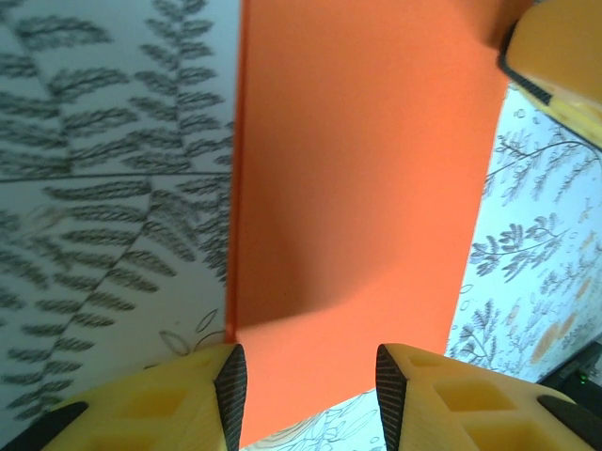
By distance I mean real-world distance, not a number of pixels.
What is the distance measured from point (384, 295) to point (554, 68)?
8.0 centimetres

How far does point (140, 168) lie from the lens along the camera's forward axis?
0.066 metres

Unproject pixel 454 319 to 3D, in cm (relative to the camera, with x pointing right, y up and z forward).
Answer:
(7.0, -4.4, 17.0)

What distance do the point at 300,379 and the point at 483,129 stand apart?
0.102 m

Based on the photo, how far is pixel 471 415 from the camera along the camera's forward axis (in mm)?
60

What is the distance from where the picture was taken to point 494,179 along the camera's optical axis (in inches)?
5.60

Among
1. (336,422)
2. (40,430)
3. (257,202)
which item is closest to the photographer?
(40,430)

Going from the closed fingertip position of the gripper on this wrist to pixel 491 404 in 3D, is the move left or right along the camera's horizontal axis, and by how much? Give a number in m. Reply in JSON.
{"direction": "right", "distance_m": 0.032}

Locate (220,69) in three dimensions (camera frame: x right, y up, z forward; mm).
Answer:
(-15, 29, 67)

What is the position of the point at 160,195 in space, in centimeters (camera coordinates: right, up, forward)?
(-2.7, 0.6, 7.0)

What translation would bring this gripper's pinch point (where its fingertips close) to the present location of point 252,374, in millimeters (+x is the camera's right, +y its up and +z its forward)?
(-16, -7, 9)

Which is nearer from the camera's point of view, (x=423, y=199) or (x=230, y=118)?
(x=230, y=118)

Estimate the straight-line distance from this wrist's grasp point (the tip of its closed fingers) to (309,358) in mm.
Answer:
22

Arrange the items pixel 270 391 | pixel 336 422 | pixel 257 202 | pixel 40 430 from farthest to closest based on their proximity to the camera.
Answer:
pixel 336 422, pixel 270 391, pixel 257 202, pixel 40 430

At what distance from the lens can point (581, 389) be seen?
1.152 ft

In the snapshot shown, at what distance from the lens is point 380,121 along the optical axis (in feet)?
0.310

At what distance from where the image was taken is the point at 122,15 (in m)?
0.056

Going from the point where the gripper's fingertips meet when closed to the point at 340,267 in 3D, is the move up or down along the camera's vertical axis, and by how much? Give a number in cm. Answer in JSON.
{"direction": "up", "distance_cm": 2.2}

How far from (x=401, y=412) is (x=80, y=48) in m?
0.084

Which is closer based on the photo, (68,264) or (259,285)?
(68,264)

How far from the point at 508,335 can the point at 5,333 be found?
249 millimetres

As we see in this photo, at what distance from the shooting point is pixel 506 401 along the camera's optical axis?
0.063m

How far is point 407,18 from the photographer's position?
0.088 metres

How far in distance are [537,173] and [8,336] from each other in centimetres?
19.0

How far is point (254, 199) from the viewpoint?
0.082 meters

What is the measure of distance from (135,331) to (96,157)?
0.038 m

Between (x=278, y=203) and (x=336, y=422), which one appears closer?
(x=278, y=203)
